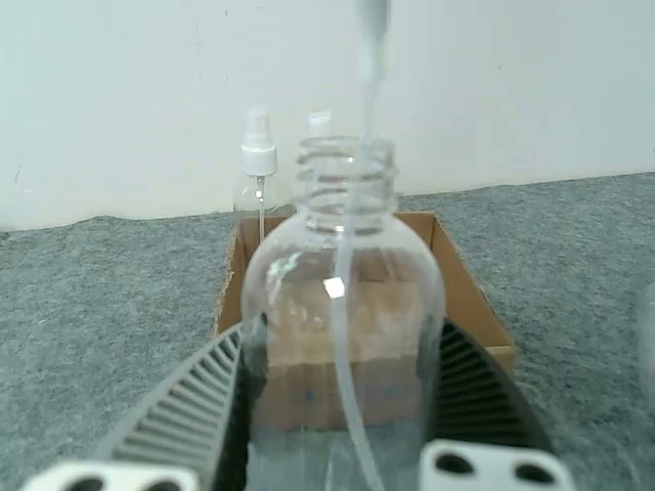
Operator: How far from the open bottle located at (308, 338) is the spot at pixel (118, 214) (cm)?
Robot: Straight line: 55 centimeters.
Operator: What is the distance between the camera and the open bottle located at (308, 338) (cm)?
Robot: Its depth is about 10 centimeters.
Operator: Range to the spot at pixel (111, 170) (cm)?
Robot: 55 centimeters, roughly.
